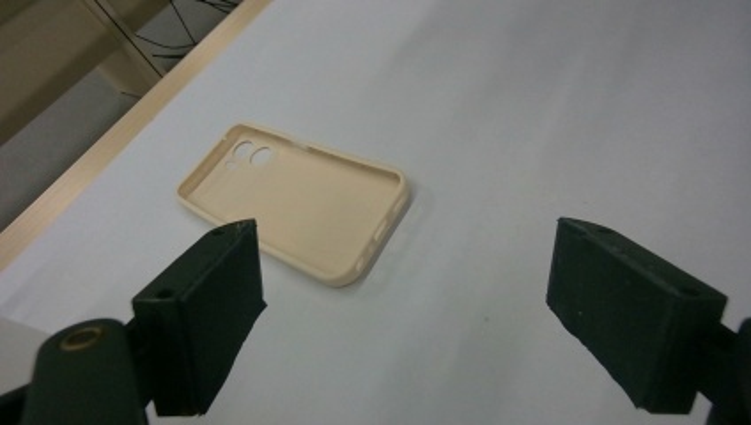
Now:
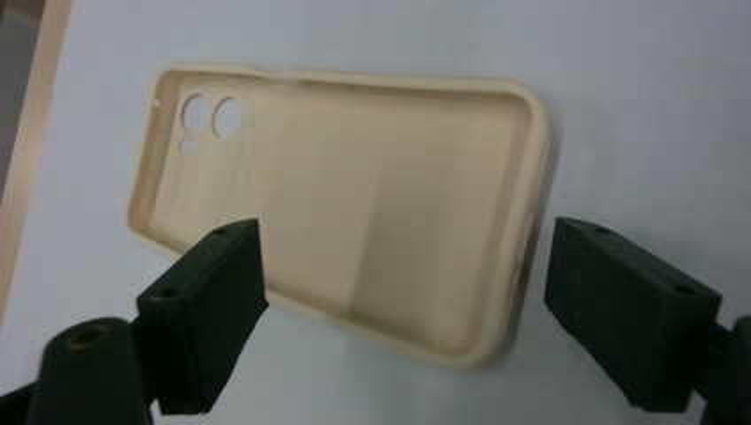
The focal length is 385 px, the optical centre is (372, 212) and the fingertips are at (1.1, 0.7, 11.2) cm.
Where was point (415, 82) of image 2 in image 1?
[360, 160]
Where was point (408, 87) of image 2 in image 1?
[357, 162]
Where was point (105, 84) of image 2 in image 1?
[193, 122]
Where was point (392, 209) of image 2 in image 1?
[329, 215]
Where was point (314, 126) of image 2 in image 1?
[306, 171]
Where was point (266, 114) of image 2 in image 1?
[283, 160]
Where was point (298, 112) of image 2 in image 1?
[300, 163]
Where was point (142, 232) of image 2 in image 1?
[184, 198]
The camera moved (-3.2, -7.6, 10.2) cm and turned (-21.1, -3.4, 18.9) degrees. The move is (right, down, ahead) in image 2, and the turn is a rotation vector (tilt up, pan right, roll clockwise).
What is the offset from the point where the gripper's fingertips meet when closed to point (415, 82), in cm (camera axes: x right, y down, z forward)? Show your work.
Match in image 1: (360, 160)
Lens distortion: small
Without the rotation = (360, 160) rotated by (21.1, 3.4, -18.9) degrees = (339, 8)
Disparity in x = 339 - 415 = -76 px
Pixels from centre = 339 - 372 = -33 px
Depth = (focal length * move right - pixels from centre * move ahead) / disparity = (385 * (-3.2) - (-33) * 10.2) / (-76) = (-1232 - (-336.6)) / (-76) = -895.4 / (-76) = 11.8 cm
Right of the camera = (x - centre x) * depth / focal length = (415 - 372) * 11.8 / 385 = 1.3 cm
Down from the camera = (y - centre y) * depth / focal length = (82 - 212) * 11.8 / 385 = -4.0 cm
Offset = (right, down, depth) - fingertips = (1.3, -4.0, 11.8) - (1.1, 0.7, 11.2) = (0.2, -4.7, 0.6) cm
Between the fingers? no
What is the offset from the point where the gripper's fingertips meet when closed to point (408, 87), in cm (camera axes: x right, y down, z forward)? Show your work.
Match in image 1: (357, 162)
Lens distortion: small
Without the rotation = (357, 162) rotated by (21.1, 3.4, -18.9) degrees = (337, 11)
Disparity in y = 11 - 87 = -76 px
Pixels from centre = 11 - 212 = -201 px
Depth = (focal length * move down - pixels from centre * move ahead) / disparity = (385 * (-7.6) - (-201) * 10.2) / (-76) = (-2926 - (-2050.2)) / (-76) = -875.8 / (-76) = 11.5 cm
Right of the camera = (x - centre x) * depth / focal length = (408 - 372) * 11.5 / 385 = 1.1 cm
Down from the camera = (y - centre y) * depth / focal length = (87 - 212) * 11.5 / 385 = -3.7 cm
Offset = (right, down, depth) - fingertips = (1.1, -3.7, 11.5) - (1.1, 0.7, 11.2) = (0.0, -4.4, 0.3) cm
Between the fingers? no
